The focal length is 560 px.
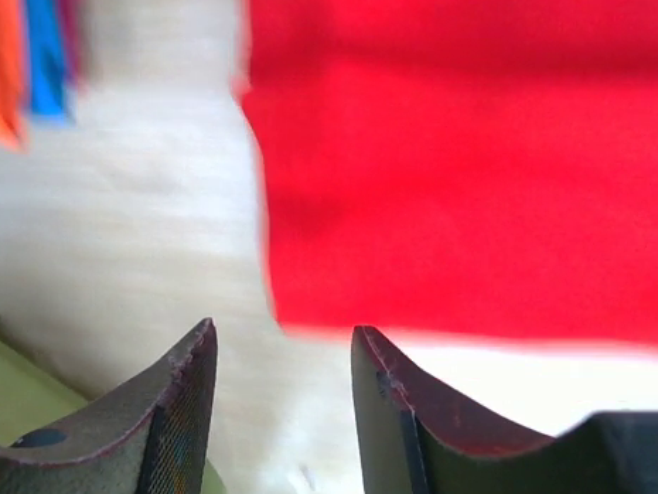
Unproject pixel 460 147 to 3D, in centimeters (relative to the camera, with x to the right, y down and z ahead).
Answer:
(4.6, -3.5, 20.1)

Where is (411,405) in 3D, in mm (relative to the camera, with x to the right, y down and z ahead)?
(13, 26, 90)

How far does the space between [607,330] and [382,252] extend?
0.299ft

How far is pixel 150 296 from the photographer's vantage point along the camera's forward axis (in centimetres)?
26.6

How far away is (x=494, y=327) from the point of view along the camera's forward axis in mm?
228

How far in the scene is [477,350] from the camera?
236 millimetres

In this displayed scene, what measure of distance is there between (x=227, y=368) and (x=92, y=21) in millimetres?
165

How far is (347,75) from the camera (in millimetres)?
199

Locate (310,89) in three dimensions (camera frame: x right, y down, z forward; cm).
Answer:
(-0.7, -5.7, 20.4)

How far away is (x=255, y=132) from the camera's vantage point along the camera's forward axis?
0.714 ft

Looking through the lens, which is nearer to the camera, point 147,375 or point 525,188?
point 147,375

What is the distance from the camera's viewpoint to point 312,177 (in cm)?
22.0

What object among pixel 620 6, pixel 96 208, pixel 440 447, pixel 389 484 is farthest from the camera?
pixel 96 208

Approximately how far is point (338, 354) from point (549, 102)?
13.5 centimetres

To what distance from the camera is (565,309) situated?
21.8 centimetres

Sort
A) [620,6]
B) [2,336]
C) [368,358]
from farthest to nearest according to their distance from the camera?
[2,336] > [620,6] > [368,358]

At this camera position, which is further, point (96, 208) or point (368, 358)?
point (96, 208)

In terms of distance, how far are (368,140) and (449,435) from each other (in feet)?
0.486

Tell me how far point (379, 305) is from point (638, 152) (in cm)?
10.9

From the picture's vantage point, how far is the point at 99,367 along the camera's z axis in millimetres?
294

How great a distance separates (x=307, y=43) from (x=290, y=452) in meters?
0.199

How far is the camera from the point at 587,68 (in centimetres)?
18.2

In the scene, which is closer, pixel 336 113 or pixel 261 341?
pixel 336 113
